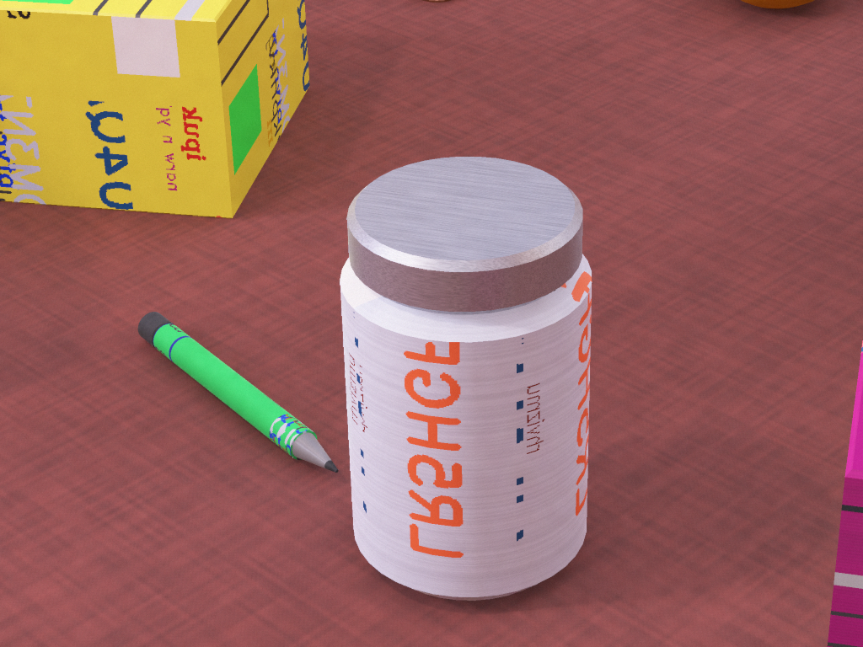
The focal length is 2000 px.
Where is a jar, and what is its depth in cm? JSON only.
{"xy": [467, 375], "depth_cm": 48.5}
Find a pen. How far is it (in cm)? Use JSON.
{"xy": [234, 390], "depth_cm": 60.3}
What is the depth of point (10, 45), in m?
0.69
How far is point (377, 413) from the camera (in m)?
0.50
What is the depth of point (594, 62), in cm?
82.3
